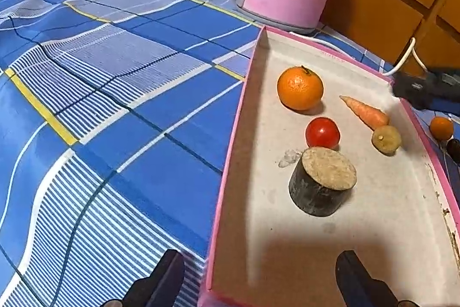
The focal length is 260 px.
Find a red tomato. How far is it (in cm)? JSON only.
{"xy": [321, 130], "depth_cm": 18.4}
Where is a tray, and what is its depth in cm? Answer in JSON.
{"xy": [272, 256], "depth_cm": 13.6}
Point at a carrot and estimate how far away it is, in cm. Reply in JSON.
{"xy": [371, 116], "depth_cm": 24.5}
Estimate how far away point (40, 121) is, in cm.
13.9
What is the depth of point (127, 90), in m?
0.182
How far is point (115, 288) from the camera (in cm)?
11.4
